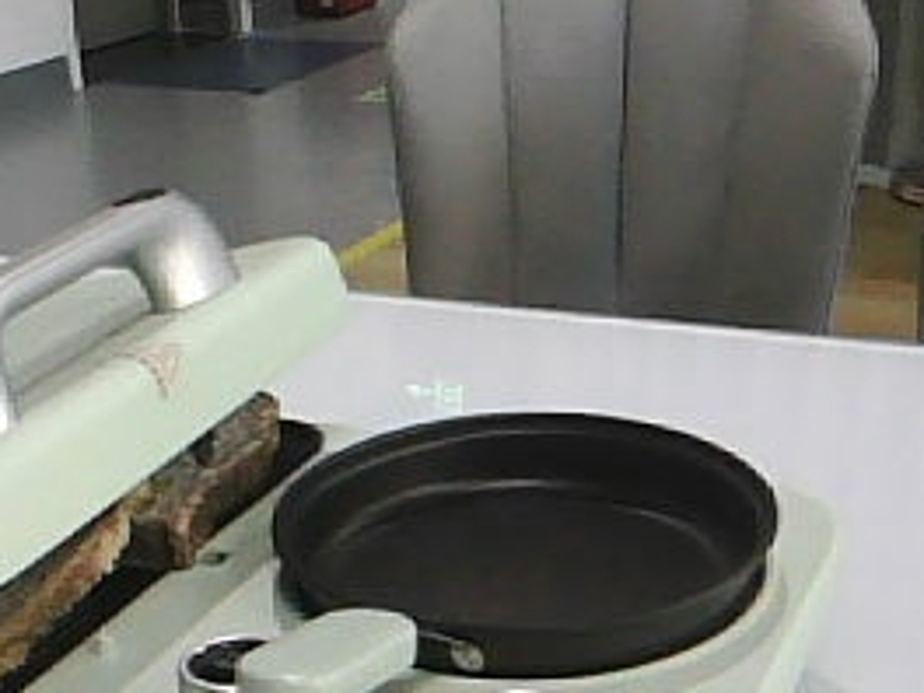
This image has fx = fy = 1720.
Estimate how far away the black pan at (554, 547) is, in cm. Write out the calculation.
Real size ≈ 15.6 cm
Edges: (274, 544), (768, 544)
Apparent size = 768 - 274 = 494 px
Depth = focal length × real size / apparent size = 1720 × 15.6 / 494 = 54.3 cm
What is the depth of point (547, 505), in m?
0.609
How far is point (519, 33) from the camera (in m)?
1.786
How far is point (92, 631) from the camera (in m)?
0.534
